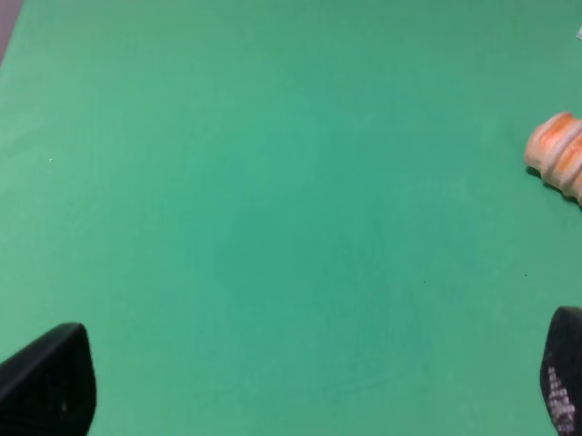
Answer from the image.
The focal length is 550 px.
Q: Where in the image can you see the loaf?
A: [556, 154]
